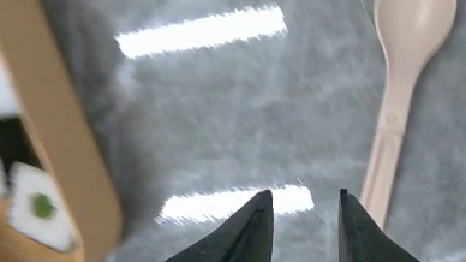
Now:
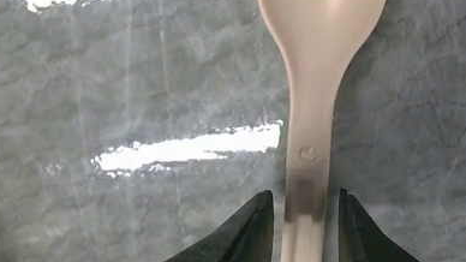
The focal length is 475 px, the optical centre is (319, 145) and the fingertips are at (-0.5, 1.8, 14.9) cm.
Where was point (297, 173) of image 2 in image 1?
[383, 134]
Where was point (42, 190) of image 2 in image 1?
[194, 143]
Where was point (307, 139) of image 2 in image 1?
[392, 110]
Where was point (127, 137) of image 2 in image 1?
[265, 107]
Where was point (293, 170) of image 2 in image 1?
[381, 131]
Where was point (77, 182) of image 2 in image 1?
[221, 138]
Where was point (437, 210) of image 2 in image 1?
out of view
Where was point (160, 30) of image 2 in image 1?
[304, 37]
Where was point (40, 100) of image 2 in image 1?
[211, 78]
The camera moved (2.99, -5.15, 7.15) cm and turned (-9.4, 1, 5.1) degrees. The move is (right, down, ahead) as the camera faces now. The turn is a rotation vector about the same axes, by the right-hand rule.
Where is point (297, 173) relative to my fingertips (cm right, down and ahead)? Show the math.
In image 1: (383, 134)
Lens distortion: small
Corrected for the turn = (383, 134) rotated by (9.4, -1, -5.1) degrees = (371, 50)
Disparity in y = 50 - 173 = -123 px
Pixels from centre = 50 - 145 = -95 px
Depth = (focal length * move down - pixels from centre * move ahead) / disparity = (475 * (-5.15) - (-95) * 7.15) / (-123) = (-2446.25 - (-679.25)) / (-123) = -1767 / (-123) = 14.4 cm
Right of the camera = (x - centre x) * depth / focal length = (297 - 319) * 14.4 / 475 = -0.7 cm
Down from the camera = (y - centre y) * depth / focal length = (173 - 145) * 14.4 / 475 = 0.8 cm
Offset = (right, down, depth) - fingertips = (-0.7, 0.8, 14.4) - (-0.5, 1.8, 14.9) = (-0.2, -1.0, -0.5) cm
Between the fingers? maybe
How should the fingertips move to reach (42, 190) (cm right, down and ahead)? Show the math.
In image 1: (194, 143)
Lens distortion: small
Corrected for the turn = (194, 143) rotated by (9.4, -1, -5.1) degrees = (180, 76)
Disparity in x = 180 - 42 = 138 px
Pixels from centre = 180 - 319 = -139 px
Depth = (focal length * move right - pixels from centre * move ahead) / disparity = (475 * 2.99 - (-139) * 7.15) / 138 = (1420.25 - (-993.85)) / 138 = 2414.1 / 138 = 17.5 cm
Right of the camera = (x - centre x) * depth / focal length = (42 - 319) * 17.5 / 475 = -10.2 cm
Down from the camera = (y - centre y) * depth / focal length = (190 - 145) * 17.5 / 475 = 1.7 cm
Offset = (right, down, depth) - fingertips = (-10.2, 1.7, 17.5) - (-0.5, 1.8, 14.9) = (-9.7, -0.1, 2.6) cm
Between the fingers? no
